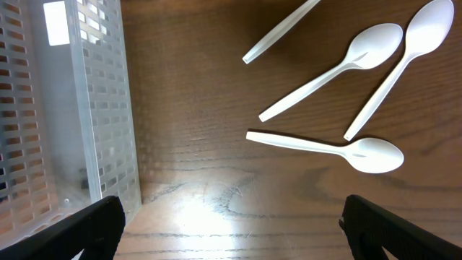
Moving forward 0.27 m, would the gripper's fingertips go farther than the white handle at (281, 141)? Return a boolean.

True

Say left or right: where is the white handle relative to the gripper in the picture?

right

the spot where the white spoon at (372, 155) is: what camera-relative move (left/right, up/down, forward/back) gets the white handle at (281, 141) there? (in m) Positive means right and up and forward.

0.095, -0.015, -0.006

